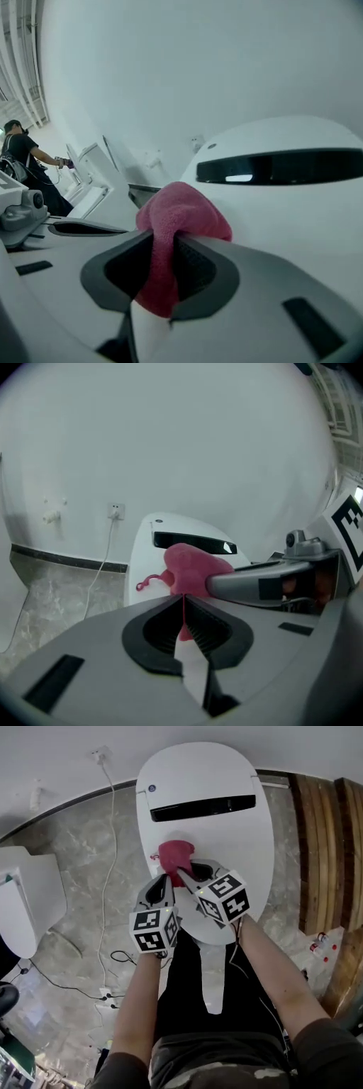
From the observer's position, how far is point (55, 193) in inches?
32.86

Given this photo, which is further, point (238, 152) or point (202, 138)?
point (202, 138)

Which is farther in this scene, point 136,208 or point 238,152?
point 136,208

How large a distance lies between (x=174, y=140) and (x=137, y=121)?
0.889 ft

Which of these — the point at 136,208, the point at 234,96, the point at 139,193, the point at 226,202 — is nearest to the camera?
the point at 226,202

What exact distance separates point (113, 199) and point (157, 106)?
652 mm

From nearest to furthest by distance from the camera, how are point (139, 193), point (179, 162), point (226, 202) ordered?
point (226, 202), point (179, 162), point (139, 193)

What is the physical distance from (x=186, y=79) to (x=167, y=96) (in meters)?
0.118

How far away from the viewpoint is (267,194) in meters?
0.153

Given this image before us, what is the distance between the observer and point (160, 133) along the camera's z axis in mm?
631

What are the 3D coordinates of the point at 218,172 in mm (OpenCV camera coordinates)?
(66, -16, 210)

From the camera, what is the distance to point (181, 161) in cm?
71.1

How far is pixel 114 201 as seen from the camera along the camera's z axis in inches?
29.54

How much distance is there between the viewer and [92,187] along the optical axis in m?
0.860

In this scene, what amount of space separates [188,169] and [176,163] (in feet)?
1.554

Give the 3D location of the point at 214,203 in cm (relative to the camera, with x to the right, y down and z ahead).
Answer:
(5.2, 3.5, 18.8)

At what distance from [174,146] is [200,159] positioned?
427 mm

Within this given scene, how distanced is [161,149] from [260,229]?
0.681m

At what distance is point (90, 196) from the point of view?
739 mm

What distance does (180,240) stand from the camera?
3.50 inches

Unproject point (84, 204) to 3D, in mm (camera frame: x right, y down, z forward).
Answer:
(-693, 183, 694)

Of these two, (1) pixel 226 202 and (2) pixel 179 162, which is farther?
(2) pixel 179 162

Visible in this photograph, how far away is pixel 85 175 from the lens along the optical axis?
3.535 feet
